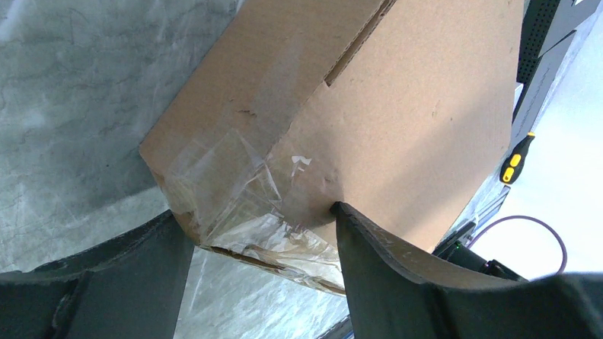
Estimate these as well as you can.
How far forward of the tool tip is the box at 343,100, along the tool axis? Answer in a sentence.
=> Counting only the direction the gripper points, the box at 343,100 is ahead of the jaw tips by 0.9 cm.
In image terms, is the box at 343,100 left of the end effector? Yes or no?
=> no
